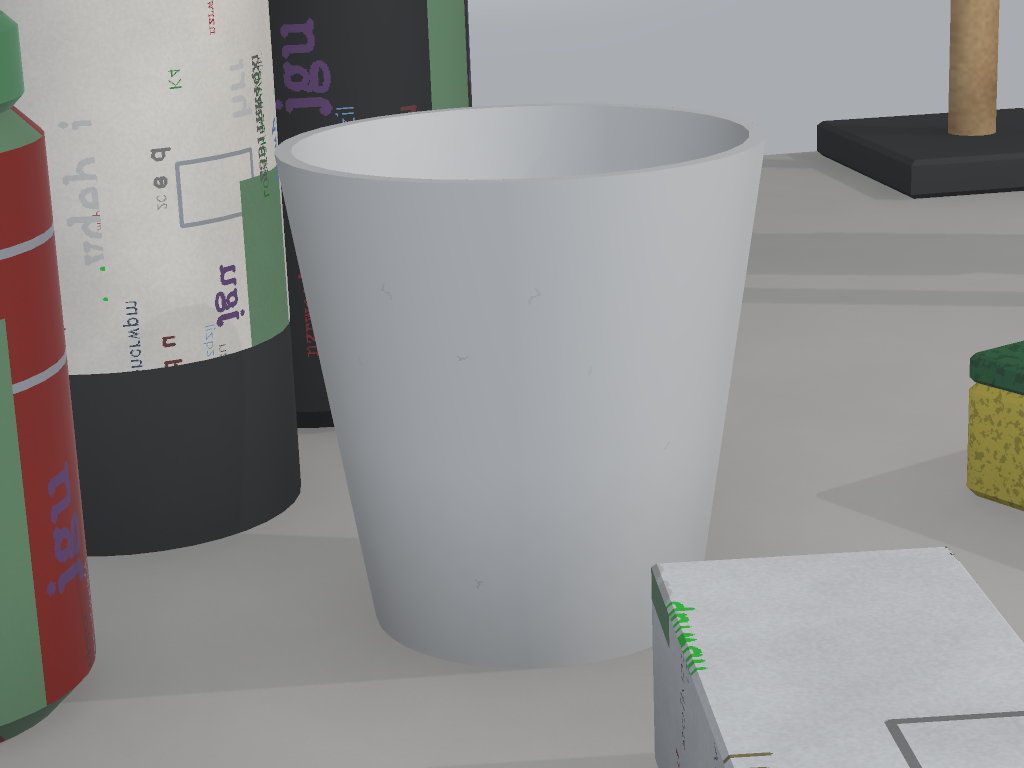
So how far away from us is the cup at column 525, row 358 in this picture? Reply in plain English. Along the camera's viewing axis, the cup at column 525, row 358 is 34.0 cm out.
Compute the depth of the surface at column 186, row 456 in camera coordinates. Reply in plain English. By my estimate, the surface at column 186, row 456 is 42.8 cm from the camera.
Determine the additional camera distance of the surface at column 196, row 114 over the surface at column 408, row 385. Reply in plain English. Behind the surface at column 408, row 385, at a greater camera distance, sits the surface at column 196, row 114, by 6.5 cm.
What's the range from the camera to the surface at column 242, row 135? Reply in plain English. Seen from the camera, the surface at column 242, row 135 lies at a depth of 42.4 cm.
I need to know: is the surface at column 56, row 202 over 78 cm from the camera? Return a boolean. False
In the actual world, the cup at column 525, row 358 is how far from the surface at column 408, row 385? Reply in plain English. A straight line from the cup at column 525, row 358 to the surface at column 408, row 385 would be 2.2 cm long.
